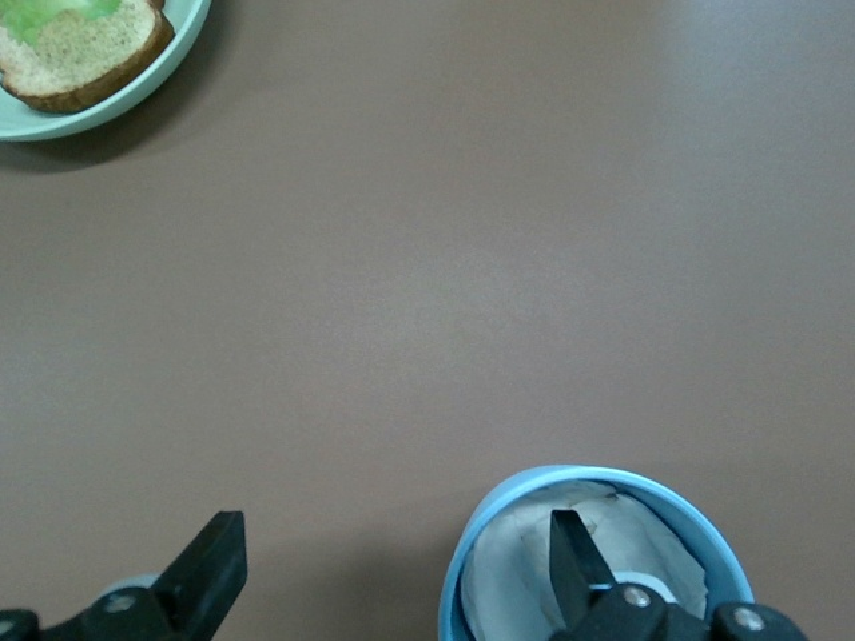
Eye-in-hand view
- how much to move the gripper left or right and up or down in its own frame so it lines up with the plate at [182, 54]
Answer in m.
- left 0.119 metres, then up 0.193 metres
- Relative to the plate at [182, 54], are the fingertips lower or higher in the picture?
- lower
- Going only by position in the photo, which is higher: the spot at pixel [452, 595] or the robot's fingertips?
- the robot's fingertips
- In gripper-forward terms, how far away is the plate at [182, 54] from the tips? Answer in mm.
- 118 millimetres
